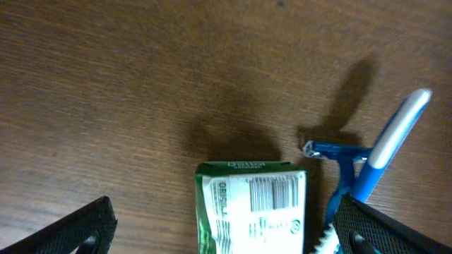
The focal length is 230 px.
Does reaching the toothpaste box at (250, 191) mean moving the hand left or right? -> right
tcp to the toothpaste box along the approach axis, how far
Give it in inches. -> 0.6 inches
